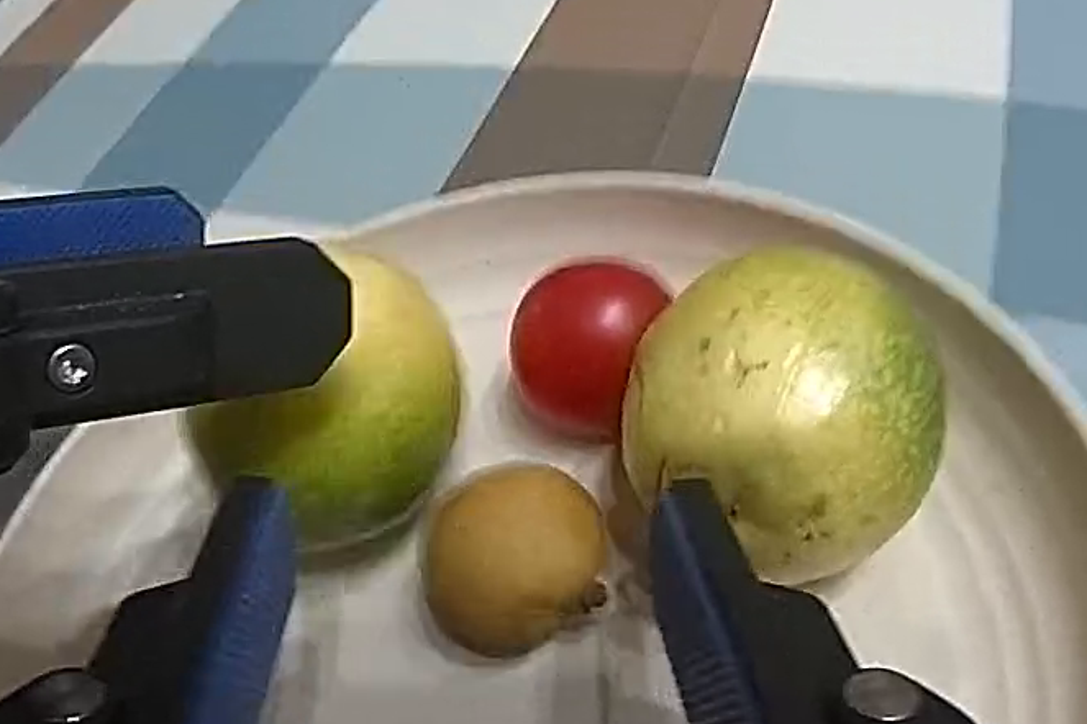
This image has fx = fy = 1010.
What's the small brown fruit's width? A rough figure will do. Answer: ~3 centimetres
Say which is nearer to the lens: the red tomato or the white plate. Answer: The white plate
